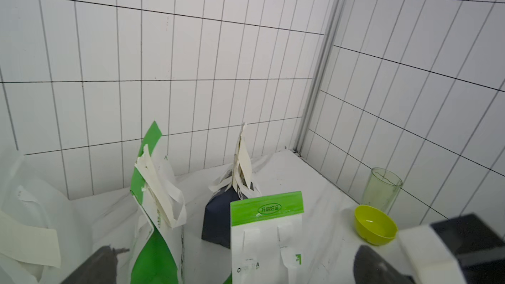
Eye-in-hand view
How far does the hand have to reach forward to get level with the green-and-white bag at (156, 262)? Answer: 0.201 m
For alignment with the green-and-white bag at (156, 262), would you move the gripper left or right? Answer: left
